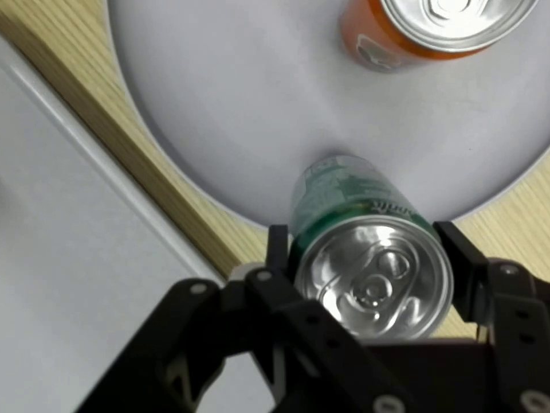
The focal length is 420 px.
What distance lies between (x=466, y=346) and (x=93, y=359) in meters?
0.27

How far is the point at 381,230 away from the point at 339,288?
0.083 feet

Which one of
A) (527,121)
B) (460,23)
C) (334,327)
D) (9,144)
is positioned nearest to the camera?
(334,327)

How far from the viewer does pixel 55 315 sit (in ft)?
0.94

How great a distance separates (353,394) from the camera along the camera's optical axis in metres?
0.07

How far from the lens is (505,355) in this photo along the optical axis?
3.12 inches

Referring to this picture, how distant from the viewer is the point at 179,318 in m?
0.10

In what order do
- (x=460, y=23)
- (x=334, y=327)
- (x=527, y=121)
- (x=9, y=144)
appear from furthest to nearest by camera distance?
1. (x=9, y=144)
2. (x=527, y=121)
3. (x=460, y=23)
4. (x=334, y=327)

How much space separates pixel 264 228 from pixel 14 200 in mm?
160

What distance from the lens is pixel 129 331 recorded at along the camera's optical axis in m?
0.29

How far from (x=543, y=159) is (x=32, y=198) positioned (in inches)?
12.09

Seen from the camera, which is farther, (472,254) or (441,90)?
(441,90)

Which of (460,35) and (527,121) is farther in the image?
(527,121)

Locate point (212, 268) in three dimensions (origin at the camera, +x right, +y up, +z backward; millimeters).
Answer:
(-39, -38, -260)

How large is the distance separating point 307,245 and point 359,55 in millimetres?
121

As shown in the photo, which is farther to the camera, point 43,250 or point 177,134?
point 43,250

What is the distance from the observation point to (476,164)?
24.3 centimetres

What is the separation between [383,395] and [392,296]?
81 mm

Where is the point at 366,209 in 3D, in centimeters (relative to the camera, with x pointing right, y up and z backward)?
(3.2, -0.1, -14.5)

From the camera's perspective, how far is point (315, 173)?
208 mm

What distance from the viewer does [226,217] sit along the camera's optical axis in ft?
0.87

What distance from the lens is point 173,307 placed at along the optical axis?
10.9cm

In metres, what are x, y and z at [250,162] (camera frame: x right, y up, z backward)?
(-0.015, 0.027, -0.252)
